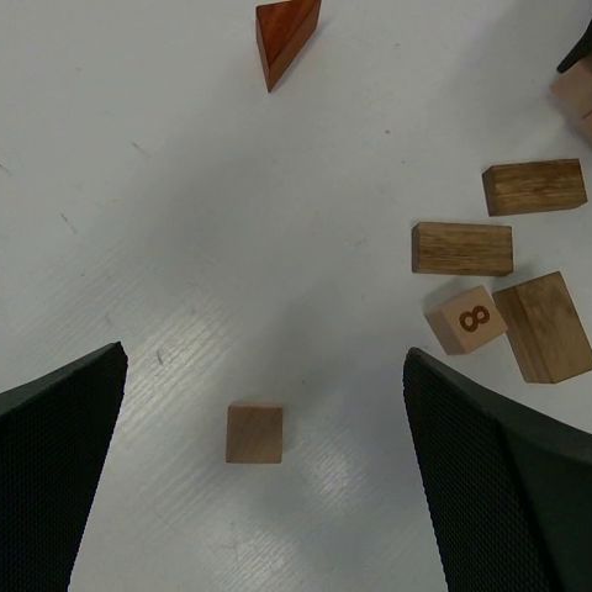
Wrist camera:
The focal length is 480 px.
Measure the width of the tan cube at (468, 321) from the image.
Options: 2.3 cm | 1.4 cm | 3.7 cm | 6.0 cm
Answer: 3.7 cm
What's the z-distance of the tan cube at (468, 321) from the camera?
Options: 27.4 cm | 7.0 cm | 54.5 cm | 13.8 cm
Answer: 27.4 cm
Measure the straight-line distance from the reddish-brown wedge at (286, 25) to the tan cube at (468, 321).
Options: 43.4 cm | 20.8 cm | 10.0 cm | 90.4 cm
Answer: 20.8 cm
